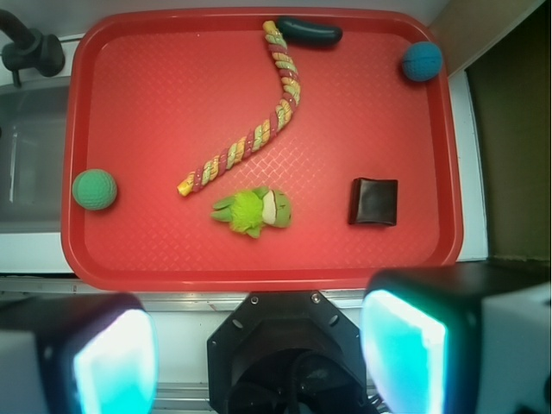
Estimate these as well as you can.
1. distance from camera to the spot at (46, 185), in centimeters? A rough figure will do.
31
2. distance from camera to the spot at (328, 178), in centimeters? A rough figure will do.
31
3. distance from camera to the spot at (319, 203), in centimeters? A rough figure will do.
31
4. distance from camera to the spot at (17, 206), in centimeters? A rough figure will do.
31
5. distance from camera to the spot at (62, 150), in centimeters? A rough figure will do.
31
